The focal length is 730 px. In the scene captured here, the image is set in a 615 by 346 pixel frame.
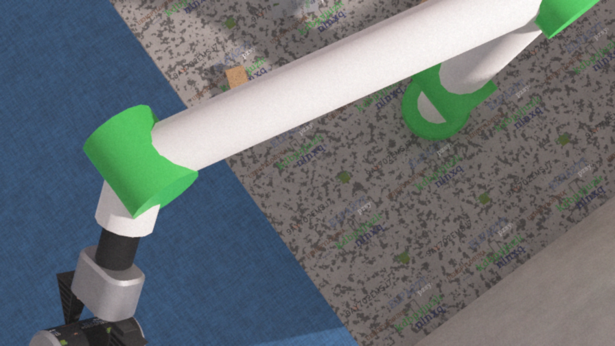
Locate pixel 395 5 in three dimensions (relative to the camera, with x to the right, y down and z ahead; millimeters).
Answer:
(142, -269, 1176)

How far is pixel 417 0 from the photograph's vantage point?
1176 millimetres

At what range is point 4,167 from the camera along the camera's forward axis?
212.9cm

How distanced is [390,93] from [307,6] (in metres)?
0.188

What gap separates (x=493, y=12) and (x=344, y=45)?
0.143 m

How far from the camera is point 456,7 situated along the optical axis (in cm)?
69.3

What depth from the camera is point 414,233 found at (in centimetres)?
113.8

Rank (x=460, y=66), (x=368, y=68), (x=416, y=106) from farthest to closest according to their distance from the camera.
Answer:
(x=416, y=106), (x=460, y=66), (x=368, y=68)

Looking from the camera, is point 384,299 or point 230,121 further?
point 384,299

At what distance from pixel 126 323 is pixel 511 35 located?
51.3 centimetres

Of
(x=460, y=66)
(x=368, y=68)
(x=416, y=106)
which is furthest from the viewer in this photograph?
(x=416, y=106)

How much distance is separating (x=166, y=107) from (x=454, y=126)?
1201 millimetres

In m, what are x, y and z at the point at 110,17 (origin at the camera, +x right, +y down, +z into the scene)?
(-0.582, -0.460, 2.163)

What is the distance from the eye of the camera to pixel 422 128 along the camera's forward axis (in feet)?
3.672

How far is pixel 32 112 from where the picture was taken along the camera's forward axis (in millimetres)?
2142

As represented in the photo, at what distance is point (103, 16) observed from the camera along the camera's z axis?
7.100 feet

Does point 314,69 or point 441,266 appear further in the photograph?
point 441,266

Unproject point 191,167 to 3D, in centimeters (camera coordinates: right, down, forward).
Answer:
(-11.5, -0.6, 72.6)

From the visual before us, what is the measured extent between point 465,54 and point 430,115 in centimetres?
22.6

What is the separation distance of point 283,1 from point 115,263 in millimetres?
521

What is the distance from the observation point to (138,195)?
70.6 centimetres

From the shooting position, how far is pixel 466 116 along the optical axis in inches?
44.03
